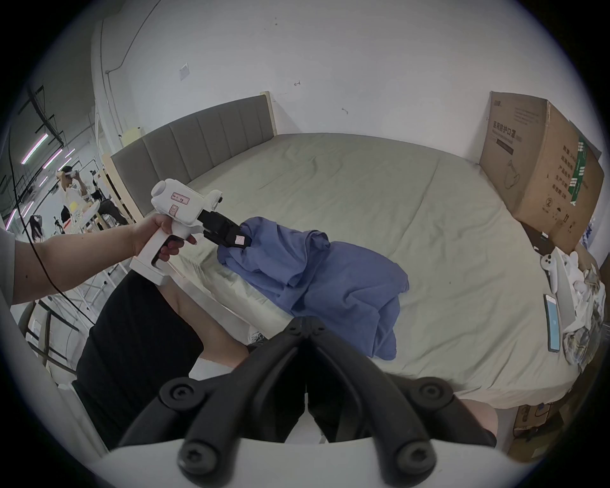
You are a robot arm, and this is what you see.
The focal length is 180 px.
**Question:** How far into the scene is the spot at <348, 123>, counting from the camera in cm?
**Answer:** ~102.1 cm.

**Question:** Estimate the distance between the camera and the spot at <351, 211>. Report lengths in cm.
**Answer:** ~44.4 cm.

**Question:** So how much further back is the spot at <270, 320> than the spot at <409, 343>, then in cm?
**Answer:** ~8.8 cm.

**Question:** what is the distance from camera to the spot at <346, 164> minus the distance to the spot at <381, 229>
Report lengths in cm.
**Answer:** ~27.2 cm.

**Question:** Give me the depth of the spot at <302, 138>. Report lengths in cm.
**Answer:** ~106.3 cm.

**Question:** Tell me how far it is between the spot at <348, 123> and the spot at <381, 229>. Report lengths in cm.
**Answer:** ~101.3 cm.

